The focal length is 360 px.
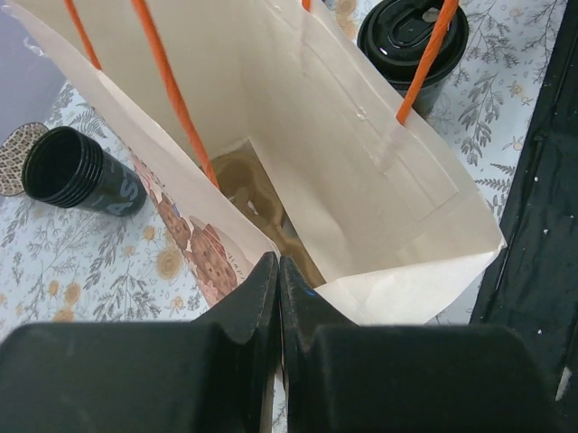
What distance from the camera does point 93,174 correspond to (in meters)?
0.39

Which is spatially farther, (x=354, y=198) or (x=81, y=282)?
(x=81, y=282)

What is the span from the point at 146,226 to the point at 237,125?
0.707ft

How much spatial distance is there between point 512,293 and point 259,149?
27.4 centimetres

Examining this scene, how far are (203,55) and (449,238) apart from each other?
0.21 meters

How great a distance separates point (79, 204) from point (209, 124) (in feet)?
0.63

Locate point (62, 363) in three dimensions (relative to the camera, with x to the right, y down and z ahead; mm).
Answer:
(-19, 13, 31)

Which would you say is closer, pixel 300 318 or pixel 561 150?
pixel 300 318

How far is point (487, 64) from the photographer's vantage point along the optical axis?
37.9 centimetres

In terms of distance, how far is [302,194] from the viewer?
327 mm

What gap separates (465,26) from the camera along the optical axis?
0.920 feet

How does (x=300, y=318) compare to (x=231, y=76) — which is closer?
(x=300, y=318)

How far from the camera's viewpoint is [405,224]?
7.77 inches

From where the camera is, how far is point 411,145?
17.2 centimetres

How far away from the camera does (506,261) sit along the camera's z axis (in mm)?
327

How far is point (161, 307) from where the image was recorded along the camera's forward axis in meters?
0.43

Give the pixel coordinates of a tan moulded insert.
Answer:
(253, 194)

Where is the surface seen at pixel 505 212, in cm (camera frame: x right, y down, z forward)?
(21.5, -0.7, 33.7)
